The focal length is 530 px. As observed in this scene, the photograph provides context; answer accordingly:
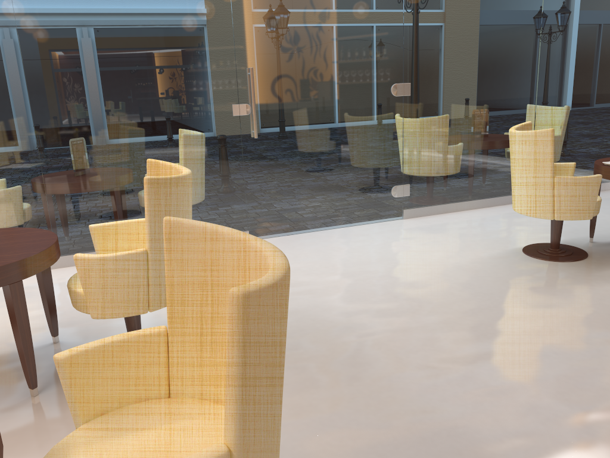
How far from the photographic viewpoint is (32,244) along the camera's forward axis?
264cm

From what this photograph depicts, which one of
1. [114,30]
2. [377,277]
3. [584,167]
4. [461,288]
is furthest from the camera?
[584,167]

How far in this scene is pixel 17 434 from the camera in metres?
2.26

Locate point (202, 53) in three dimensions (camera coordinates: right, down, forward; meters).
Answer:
(-0.86, -1.47, 4.42)

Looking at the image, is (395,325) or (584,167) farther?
(584,167)

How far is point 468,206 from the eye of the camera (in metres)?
5.71

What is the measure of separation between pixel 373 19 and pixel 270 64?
1077 mm

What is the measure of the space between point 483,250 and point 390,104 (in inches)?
67.1

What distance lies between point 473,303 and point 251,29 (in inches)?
114

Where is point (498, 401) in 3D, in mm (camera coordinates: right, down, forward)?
(854, 760, 2335)

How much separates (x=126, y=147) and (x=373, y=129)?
229 centimetres

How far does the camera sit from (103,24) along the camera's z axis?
13.5ft

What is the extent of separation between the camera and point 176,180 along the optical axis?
2.51m

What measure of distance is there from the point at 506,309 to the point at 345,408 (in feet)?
4.71

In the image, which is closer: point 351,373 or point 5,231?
point 351,373

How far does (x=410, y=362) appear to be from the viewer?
2.68 m

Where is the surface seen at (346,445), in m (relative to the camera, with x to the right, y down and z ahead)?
(0.17, 0.86, 2.09)

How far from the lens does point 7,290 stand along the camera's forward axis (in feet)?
7.79

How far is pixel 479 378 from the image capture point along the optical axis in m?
2.52

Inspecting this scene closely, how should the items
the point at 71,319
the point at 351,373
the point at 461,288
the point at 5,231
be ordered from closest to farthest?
the point at 351,373 → the point at 5,231 → the point at 71,319 → the point at 461,288

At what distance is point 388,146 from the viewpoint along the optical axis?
522 cm

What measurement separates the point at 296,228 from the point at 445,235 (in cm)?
139

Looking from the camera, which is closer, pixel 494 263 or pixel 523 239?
pixel 494 263
